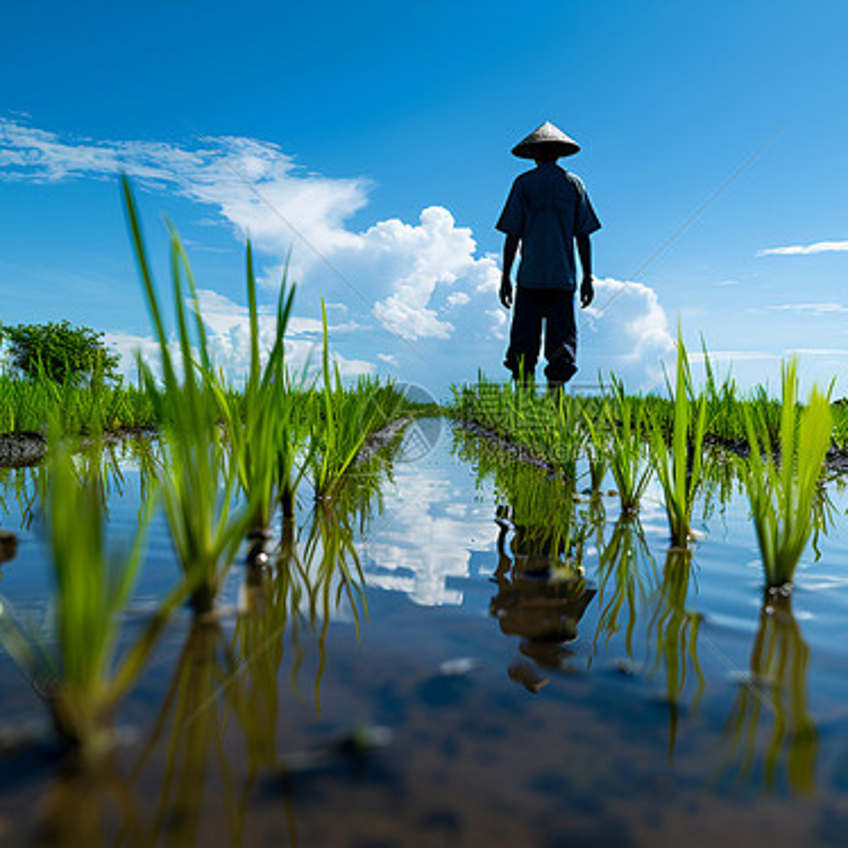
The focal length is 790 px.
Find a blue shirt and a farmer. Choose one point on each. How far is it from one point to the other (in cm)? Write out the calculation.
Blue shirt: at (547, 225), depth ≈ 489.5 cm
Farmer: at (547, 259), depth ≈ 494.2 cm
Difference in the image plane ≈ 20.1 cm
Depth difference = 494.2 - 489.5 = 4.7 cm
Total distance = √(difference in the image plane² + depth difference²) = √(20.1² + 4.7²) = 20.6 cm
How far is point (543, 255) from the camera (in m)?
4.936
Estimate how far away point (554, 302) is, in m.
5.183
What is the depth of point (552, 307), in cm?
520.4
